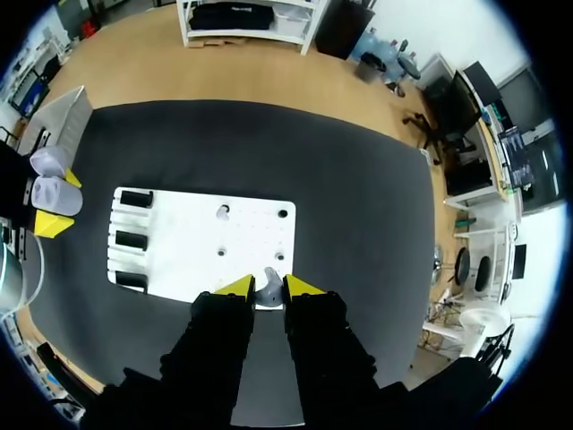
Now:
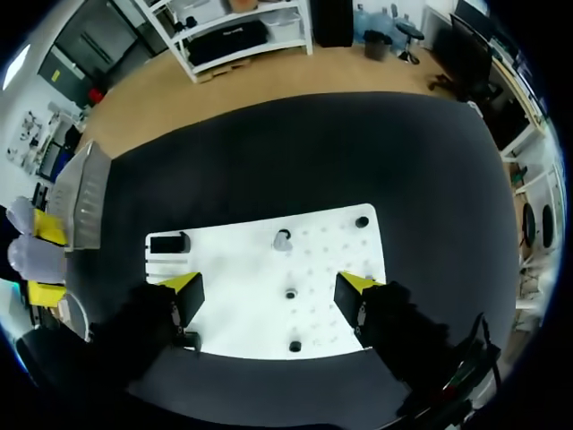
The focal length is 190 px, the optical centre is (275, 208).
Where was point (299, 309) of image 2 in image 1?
[225, 265]
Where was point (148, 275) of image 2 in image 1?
[111, 222]
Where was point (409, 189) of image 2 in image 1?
[328, 200]
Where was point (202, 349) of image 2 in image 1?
[149, 291]
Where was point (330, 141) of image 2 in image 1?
[278, 149]
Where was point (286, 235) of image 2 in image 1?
[227, 209]
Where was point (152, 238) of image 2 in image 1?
[123, 192]
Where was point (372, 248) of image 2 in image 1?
[286, 234]
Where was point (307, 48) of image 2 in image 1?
[302, 48]
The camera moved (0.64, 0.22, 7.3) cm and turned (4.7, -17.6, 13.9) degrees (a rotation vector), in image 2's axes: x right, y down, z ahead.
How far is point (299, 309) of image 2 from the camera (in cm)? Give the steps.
Same point in image 1: (225, 265)
Lens distortion: too large to triangulate
Depth by eye ≈ 17.2 cm
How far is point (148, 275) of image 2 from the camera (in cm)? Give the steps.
Same point in image 1: (111, 222)
Lens distortion: too large to triangulate
Depth by eye ≈ 21.1 cm
